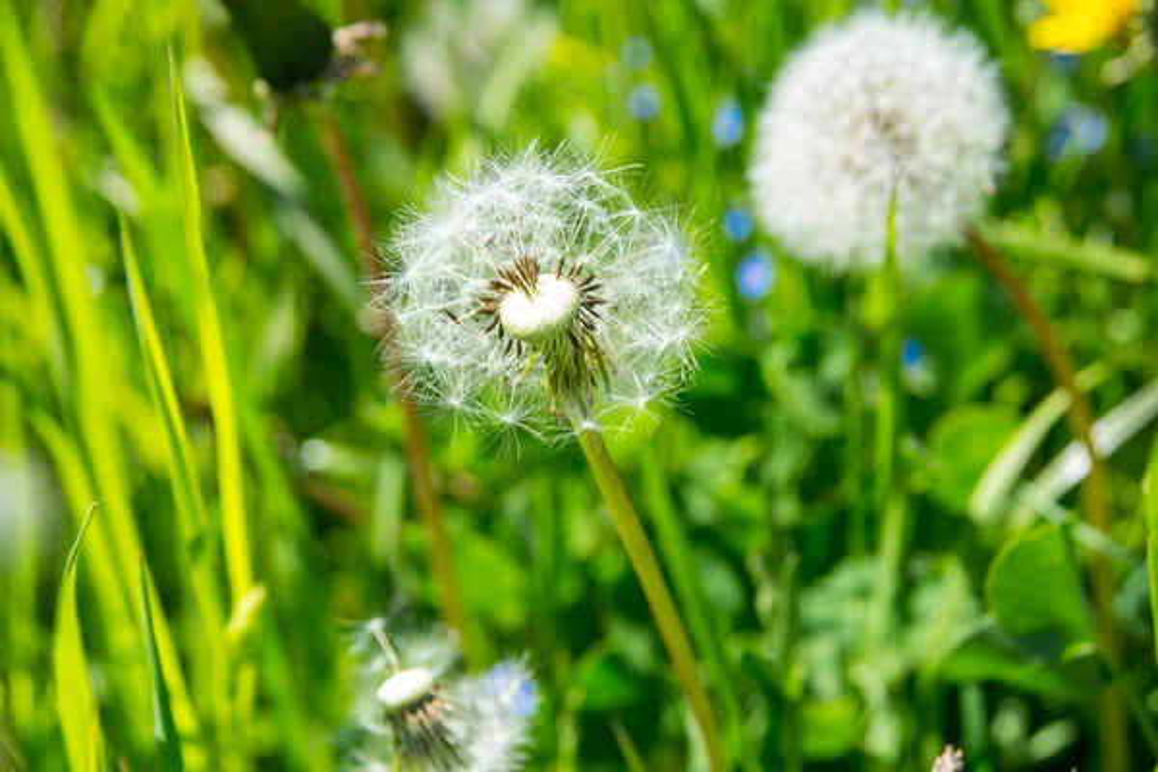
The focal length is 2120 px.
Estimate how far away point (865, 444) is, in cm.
38.0
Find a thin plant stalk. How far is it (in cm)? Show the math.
Position in the image: (408, 406)
Endpoints: (327, 109), (469, 661)
Size in the image = √((469 - 327)² + (661 - 109)²) = 570 px
Real size ≈ 9.7 cm
Distance = focal length × real size / size in the image = 2120 × 9.7 / 570 = 36.1 cm
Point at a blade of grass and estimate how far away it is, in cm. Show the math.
Position in the image: (215, 400)
Endpoints: (168, 53), (244, 736)
Size in the image = √((244 - 168)² + (736 - 53)²) = 687 px
Real size ≈ 10.8 cm
Distance = focal length × real size / size in the image = 2120 × 10.8 / 687 = 33.3 cm
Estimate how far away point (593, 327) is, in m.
0.275
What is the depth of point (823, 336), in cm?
40.9
